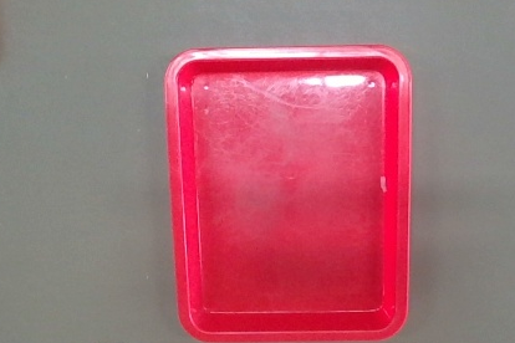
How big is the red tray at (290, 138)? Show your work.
Physical size ≈ 33.2 cm
Edges: (287, 47), (291, 340)
Size in the image = sqrt((291 - 287)^2 + (340 - 47)^2) = 293 px
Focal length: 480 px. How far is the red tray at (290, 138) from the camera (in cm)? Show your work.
Distance = focal length * physical size / size in the image = 480 * 33.2 / 293 = 54.4 cm
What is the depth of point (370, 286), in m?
0.576
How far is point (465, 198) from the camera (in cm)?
56.1
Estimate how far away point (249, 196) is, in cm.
56.3
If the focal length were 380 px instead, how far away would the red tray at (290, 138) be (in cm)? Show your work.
Distance = focal length * physical size / size in the image = 380 * 33.2 / 293 = 43.1 cm
